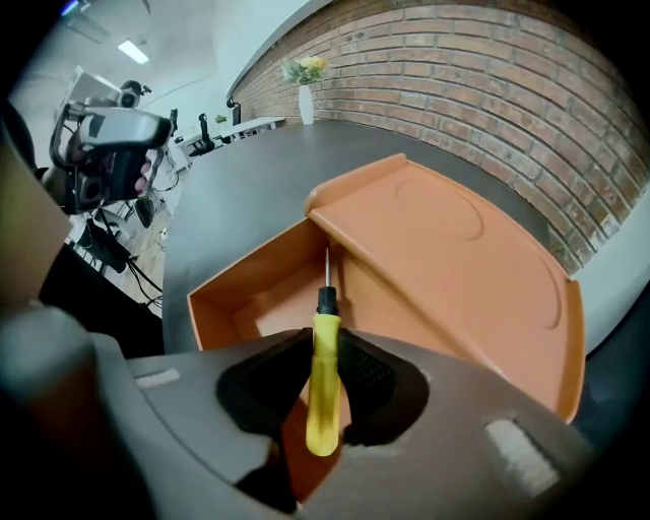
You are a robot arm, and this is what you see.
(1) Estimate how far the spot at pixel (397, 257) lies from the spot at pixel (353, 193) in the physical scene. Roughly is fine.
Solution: Looks like 7 centimeters.
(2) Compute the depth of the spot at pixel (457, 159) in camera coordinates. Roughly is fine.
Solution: It's about 36 centimeters away.
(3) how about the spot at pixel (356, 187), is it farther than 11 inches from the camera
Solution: no
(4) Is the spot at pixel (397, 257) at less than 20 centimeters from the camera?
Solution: yes
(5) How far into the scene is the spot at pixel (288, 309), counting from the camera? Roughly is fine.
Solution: Depth: 14 centimeters.
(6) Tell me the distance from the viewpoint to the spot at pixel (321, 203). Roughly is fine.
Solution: 11 centimeters.
